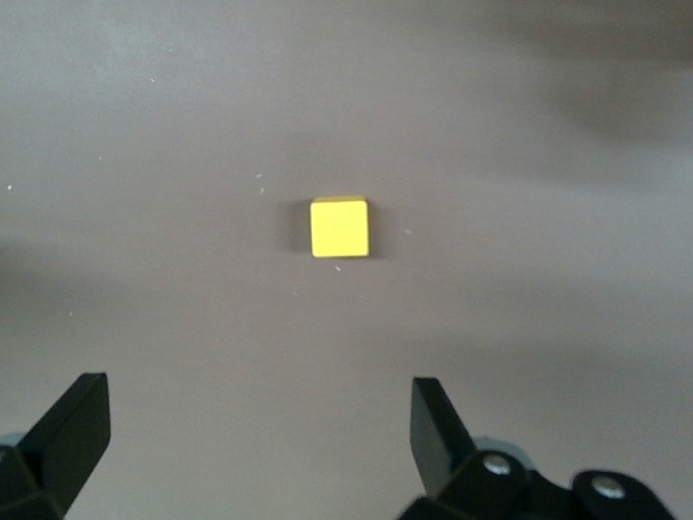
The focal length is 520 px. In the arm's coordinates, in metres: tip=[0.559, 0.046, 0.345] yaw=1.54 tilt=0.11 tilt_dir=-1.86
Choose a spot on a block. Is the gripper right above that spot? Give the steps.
Block: pixel (340, 230)
Where the gripper would land: (319, 238)
Error right in the image ≈ 0.019 m
Error up in the image ≈ 0.009 m
Image right, in the arm's axes = (cos(yaw), sin(yaw)) = (cos(1.54), sin(1.54)) = (0.031, 1.000)
Image up, in the arm's axes = (-sin(yaw), cos(yaw)) = (-1.000, 0.031)
Move = error right × image right + error up × image up = 0.019 × (0.031, 1.000) + 0.009 × (-1.000, 0.031) = (-0.008, 0.019) m
New position = tip + move = (0.559, 0.046) + (-0.008, 0.019) = (0.551, 0.065) m
Length of the move = √((-0.008)² + 0.019²) = 0.021 m
Lined up (within 0.02 m)? 0.021 ≥ 0.02, so no
